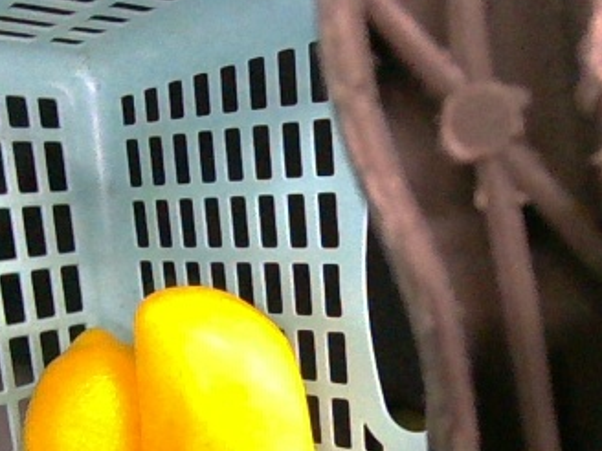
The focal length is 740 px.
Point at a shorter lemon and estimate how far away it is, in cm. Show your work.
Position in the image: (89, 435)
Opposite edges: (23, 446), (138, 433)
Size in pixels = sqrt((138 - 23)**2 + (446 - 433)**2) = 116 px
Physical size ~ 4.6 cm
Distance = focal length * physical size / size in pixels = 740 * 4.6 / 116 = 29.3 cm
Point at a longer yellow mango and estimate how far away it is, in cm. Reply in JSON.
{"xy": [224, 435], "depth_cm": 26.3}
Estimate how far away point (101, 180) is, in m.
0.319
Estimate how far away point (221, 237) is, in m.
0.295
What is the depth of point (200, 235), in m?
0.299
